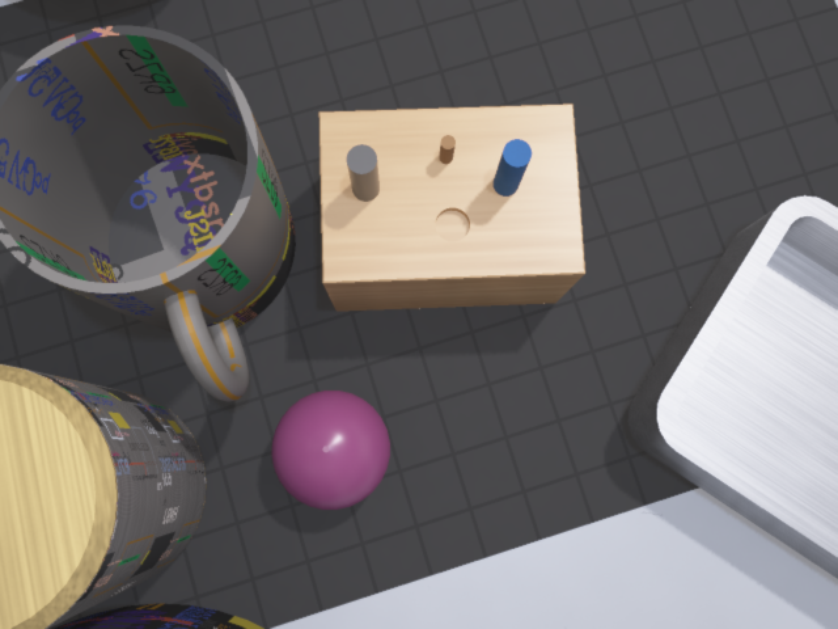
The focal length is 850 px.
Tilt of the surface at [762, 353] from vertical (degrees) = 90 degrees
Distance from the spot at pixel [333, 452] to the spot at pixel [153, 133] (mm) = 137 mm
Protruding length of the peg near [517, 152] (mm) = 30 mm
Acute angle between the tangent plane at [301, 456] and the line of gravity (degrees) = 65 degrees
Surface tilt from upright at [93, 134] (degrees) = 1 degree
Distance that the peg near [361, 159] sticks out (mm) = 29 mm
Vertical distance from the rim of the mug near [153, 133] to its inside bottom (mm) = 95 mm
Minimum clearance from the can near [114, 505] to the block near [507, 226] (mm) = 73 mm
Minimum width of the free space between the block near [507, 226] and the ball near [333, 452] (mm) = 33 mm
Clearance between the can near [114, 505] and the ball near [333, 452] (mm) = 29 mm
